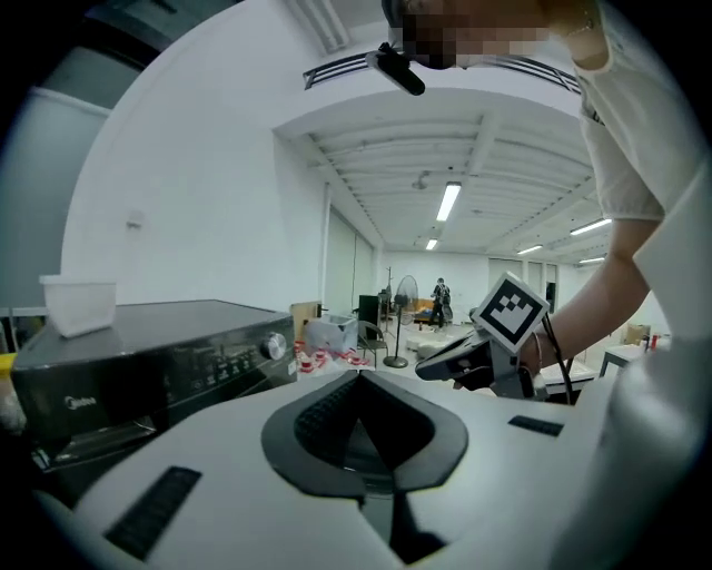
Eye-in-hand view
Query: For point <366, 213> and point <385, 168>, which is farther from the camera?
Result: Point <366, 213>.
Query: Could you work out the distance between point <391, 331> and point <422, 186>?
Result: 10.4 ft.
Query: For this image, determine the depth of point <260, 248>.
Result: 4.4 ft.
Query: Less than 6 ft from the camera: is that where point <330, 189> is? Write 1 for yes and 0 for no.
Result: 0
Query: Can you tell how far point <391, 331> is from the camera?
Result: 13.1 ft.
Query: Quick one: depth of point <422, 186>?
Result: 6.4 ft.
